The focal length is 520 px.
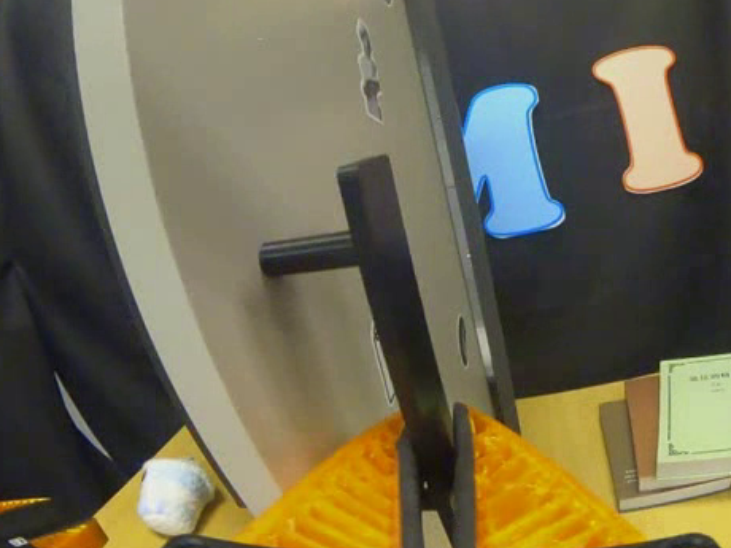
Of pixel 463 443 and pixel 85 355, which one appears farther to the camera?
pixel 85 355

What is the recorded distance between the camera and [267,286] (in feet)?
0.423

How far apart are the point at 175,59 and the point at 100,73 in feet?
0.063

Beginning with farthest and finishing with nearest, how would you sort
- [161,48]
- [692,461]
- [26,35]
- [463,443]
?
[26,35], [692,461], [463,443], [161,48]

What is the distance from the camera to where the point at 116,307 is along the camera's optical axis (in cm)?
81.8

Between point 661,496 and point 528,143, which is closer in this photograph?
point 661,496

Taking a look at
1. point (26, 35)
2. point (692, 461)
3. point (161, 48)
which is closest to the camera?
point (161, 48)

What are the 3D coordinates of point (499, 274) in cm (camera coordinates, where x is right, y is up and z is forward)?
(24.1, -0.3, 89.5)

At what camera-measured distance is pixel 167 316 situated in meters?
0.103

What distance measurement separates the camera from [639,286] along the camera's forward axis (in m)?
0.853

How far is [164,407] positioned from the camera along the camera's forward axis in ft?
2.859

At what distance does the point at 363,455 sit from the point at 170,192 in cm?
8.2

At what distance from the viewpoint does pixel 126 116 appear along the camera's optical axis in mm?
88

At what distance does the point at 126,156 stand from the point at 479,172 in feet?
2.670

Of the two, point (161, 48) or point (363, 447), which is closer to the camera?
point (161, 48)

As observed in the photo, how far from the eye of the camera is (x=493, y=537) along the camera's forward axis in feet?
0.271

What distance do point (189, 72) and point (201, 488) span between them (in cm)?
84.3

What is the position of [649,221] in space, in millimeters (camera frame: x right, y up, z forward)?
(513, 95, 817)

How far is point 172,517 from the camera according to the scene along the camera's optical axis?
2.342 feet

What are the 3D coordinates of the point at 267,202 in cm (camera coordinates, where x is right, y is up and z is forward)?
(-2.6, 2.1, 13.4)

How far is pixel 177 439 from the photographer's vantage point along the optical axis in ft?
2.927

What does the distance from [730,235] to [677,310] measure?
19.3 centimetres

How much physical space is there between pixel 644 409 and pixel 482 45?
749 millimetres
